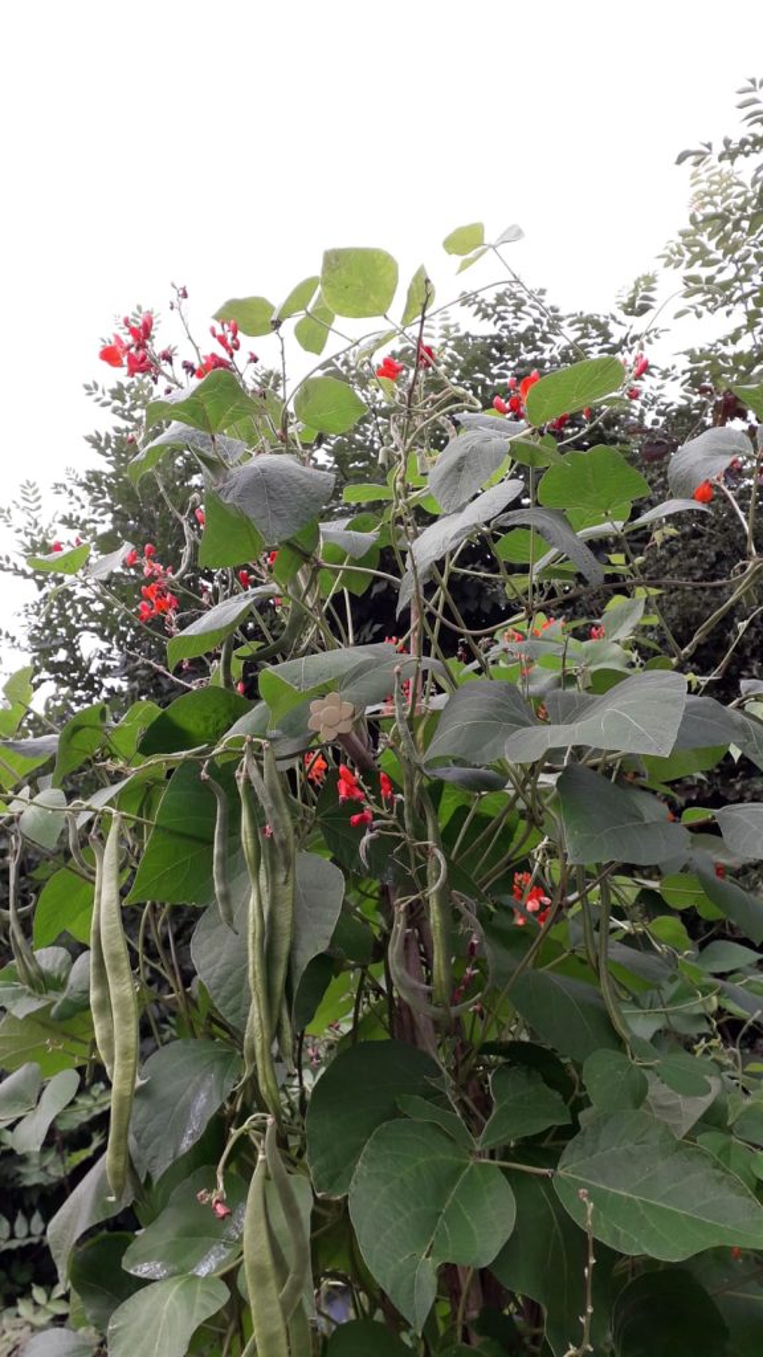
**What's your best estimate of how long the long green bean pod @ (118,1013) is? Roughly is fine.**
0.23 metres

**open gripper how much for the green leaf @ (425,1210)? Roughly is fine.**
0.09 metres

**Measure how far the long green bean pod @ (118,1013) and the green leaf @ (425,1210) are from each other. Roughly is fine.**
0.21 metres

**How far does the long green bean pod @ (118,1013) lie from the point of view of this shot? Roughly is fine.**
0.82 metres

